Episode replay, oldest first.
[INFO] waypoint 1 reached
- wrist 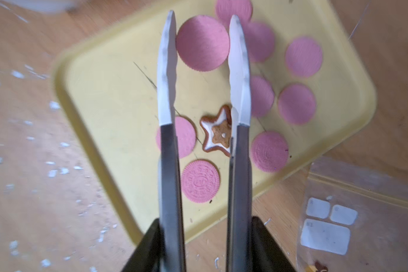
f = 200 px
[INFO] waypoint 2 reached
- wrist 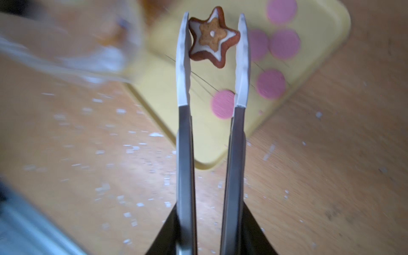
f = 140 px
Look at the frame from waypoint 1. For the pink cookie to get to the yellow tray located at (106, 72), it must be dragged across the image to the left.
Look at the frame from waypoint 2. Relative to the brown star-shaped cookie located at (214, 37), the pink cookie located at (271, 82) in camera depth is farther.
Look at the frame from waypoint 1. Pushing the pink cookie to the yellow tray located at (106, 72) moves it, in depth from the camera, farther
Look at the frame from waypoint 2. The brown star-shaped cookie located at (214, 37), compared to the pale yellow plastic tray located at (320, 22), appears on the left side in the image.
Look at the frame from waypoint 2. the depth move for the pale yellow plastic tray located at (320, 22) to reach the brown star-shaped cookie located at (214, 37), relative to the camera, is closer
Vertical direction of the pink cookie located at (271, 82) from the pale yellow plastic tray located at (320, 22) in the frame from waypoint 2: down
